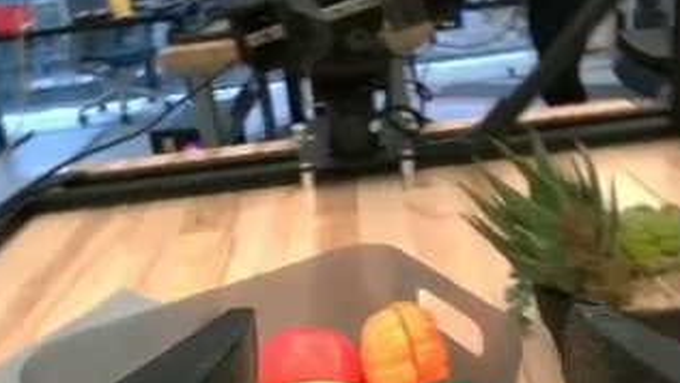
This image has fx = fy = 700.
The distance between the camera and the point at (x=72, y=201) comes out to seventy-seven centimetres.
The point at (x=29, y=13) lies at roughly four hundred twenty-nine centimetres from the camera.
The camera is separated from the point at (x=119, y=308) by fifty-one centimetres.
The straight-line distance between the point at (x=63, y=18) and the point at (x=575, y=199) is four hundred forty-six centimetres.
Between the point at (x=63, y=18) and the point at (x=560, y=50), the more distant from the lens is the point at (x=63, y=18).
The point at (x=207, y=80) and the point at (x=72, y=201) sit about one hundred forty-one centimetres from each other.
